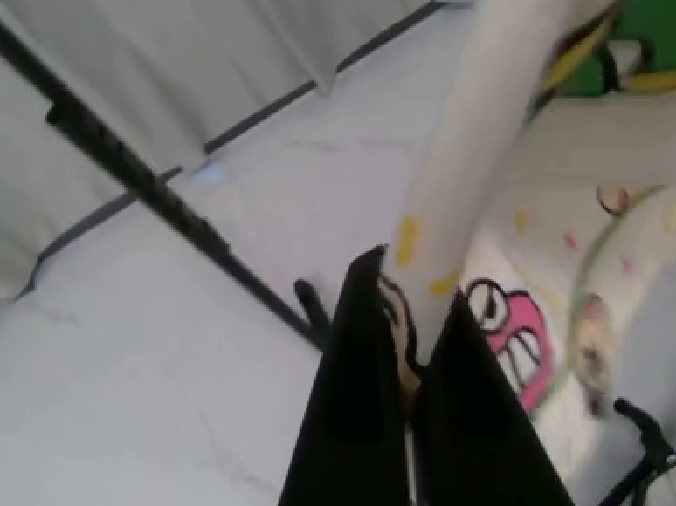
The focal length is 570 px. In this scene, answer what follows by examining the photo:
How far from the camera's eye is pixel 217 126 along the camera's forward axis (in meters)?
1.428

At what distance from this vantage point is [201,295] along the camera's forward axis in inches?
49.89

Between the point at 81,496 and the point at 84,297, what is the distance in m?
0.467

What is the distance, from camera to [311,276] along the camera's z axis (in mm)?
1200

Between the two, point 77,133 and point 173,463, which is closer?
point 77,133

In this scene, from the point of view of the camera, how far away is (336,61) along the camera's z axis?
1.415m

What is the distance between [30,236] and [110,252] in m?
0.216

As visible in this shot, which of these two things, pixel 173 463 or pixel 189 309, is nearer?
pixel 173 463

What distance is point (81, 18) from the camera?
3.700 ft

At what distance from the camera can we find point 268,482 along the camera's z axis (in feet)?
3.361

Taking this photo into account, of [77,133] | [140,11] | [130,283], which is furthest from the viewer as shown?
[130,283]

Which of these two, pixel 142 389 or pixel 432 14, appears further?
pixel 432 14

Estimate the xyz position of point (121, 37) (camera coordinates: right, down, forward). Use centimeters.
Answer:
(-45.2, -44.9, 119.9)

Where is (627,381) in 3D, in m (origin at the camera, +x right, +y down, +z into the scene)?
(0.477, 0.212, 0.912)

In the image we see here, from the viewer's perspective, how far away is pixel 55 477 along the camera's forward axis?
117.0 centimetres

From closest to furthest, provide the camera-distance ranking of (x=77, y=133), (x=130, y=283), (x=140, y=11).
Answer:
(x=77, y=133), (x=140, y=11), (x=130, y=283)

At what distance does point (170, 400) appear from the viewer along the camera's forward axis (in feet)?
3.837

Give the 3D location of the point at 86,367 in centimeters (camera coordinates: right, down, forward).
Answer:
(-57.3, 26.2, 127.8)

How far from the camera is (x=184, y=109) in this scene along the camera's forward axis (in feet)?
4.463

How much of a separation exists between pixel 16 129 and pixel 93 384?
0.583 metres

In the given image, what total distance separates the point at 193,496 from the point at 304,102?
3.090ft

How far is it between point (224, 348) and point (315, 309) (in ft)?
0.718

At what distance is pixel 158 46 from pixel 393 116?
21.35 inches
